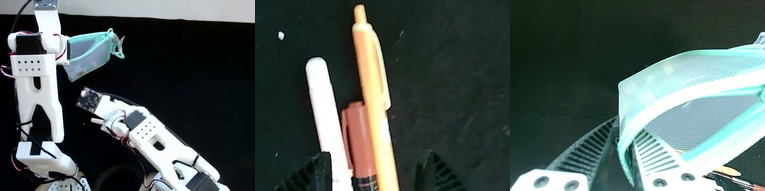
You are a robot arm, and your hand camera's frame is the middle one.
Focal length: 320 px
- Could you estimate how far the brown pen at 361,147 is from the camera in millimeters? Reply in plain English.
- The distance between the camera and the brown pen at 361,147 comes out to 179mm.
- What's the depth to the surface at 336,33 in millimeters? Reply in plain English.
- Along the camera's viewing axis, the surface at 336,33 is 191mm out.
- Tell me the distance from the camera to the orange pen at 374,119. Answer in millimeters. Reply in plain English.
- The z-distance from the camera to the orange pen at 374,119 is 182mm.
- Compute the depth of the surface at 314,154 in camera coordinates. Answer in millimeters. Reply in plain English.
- The distance between the lens and the surface at 314,154 is 181mm.
